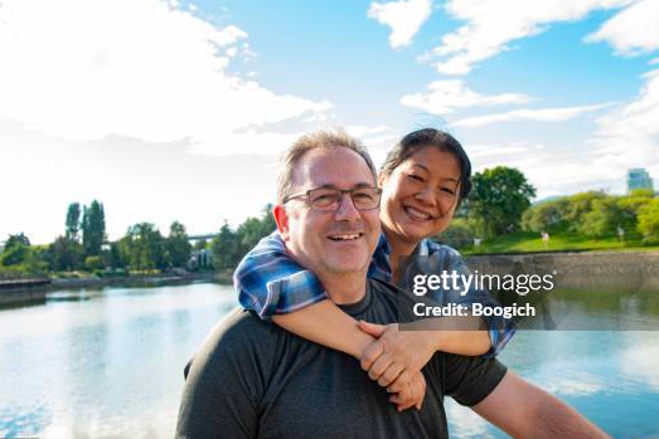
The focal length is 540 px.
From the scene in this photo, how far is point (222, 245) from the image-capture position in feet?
258

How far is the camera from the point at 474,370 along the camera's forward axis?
6.24ft

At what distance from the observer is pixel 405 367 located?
1.61 metres

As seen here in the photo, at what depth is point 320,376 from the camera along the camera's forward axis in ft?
5.30

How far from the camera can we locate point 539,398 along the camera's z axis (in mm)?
1921

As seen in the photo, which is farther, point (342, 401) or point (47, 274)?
point (47, 274)

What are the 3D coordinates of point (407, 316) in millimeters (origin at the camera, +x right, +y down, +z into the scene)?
(272, 338, 1890)

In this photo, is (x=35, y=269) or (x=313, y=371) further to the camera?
(x=35, y=269)

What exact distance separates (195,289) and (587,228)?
37.8 m

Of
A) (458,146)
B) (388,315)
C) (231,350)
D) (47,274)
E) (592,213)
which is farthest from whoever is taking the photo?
(47,274)

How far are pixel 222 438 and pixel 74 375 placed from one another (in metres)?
18.0

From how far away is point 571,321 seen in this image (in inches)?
75.7

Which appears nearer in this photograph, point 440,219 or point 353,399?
point 353,399

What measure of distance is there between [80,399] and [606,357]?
1382 centimetres

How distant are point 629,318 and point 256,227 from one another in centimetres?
7222

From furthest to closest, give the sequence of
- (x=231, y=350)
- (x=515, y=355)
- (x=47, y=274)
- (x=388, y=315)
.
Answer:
1. (x=47, y=274)
2. (x=515, y=355)
3. (x=388, y=315)
4. (x=231, y=350)

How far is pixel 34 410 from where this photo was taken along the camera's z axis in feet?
44.0

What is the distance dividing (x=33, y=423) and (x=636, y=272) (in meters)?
13.6

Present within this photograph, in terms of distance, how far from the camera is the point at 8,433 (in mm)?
11769

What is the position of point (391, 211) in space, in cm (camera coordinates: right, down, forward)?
(30, -4, 259)

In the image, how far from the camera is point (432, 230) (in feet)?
8.25

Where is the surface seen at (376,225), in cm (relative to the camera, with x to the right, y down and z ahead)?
(16, 2, 185)

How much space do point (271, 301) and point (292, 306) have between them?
0.07 metres
